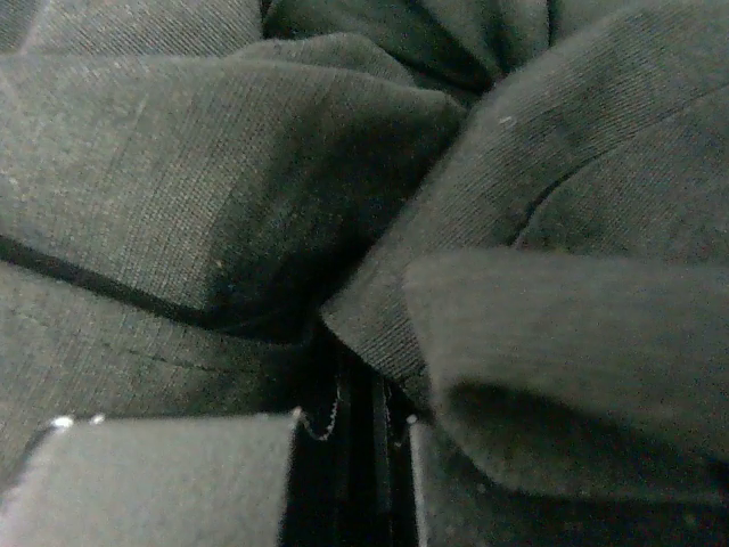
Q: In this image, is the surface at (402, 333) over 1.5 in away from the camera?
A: Yes.
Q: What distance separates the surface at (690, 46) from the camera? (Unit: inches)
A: 3.8 in.
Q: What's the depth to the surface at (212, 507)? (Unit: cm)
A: 3.1 cm.
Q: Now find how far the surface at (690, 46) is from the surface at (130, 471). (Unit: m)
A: 0.126 m.
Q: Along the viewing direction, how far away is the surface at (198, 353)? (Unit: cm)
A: 8.0 cm.
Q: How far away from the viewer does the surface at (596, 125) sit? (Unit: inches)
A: 3.9 in.
